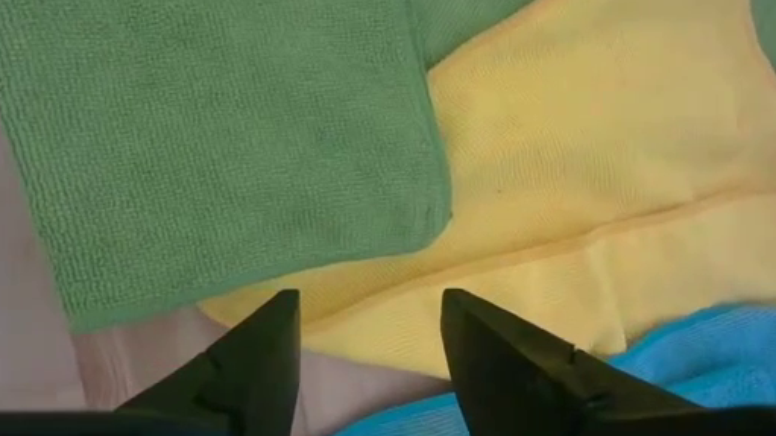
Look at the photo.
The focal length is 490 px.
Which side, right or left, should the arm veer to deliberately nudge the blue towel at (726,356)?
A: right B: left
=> A: right
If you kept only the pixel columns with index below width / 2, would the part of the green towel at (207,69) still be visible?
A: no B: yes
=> B: yes
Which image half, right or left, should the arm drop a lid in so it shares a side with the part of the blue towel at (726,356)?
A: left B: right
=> B: right
